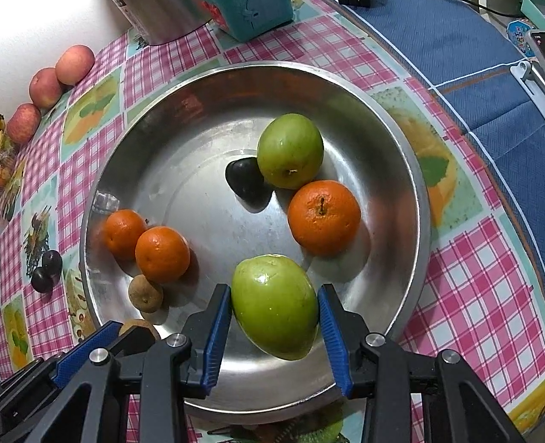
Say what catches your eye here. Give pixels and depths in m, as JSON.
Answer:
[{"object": "steel bowl", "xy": [414, 169], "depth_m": 0.118}, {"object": "large green fruit", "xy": [273, 306], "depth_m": 0.101}]

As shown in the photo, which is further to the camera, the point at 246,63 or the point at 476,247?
the point at 246,63

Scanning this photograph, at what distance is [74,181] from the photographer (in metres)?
0.226

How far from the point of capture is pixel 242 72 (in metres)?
0.166

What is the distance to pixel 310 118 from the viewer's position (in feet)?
0.549

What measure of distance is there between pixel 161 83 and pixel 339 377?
28.4cm

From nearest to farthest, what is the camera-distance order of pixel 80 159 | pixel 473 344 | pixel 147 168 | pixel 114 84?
pixel 473 344 < pixel 147 168 < pixel 80 159 < pixel 114 84

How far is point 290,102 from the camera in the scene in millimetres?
169

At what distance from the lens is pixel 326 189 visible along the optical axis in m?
0.127

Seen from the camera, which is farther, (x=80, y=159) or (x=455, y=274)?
(x=80, y=159)

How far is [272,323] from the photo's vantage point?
3.96 inches

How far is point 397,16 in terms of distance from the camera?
18.9cm

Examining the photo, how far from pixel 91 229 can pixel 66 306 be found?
106 mm

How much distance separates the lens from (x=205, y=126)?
0.626 feet

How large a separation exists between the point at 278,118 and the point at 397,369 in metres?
0.136

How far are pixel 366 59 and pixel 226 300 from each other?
0.691 feet

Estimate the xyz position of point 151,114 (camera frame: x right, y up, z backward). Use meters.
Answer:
(-0.095, 0.084, -0.177)

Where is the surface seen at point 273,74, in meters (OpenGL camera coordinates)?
(0.001, 0.101, -0.161)
